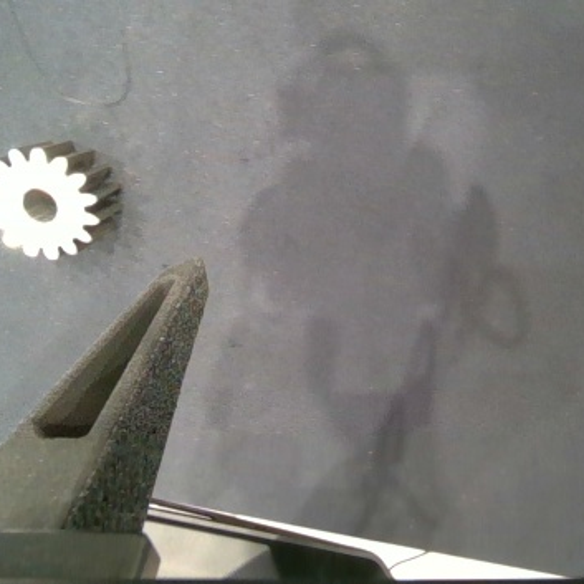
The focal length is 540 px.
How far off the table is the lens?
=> 10.7 in
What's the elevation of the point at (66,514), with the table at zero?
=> 8.7 in
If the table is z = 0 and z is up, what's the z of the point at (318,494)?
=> 0.0 in
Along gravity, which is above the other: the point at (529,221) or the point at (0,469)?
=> The point at (0,469)
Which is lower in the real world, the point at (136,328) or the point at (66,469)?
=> The point at (136,328)
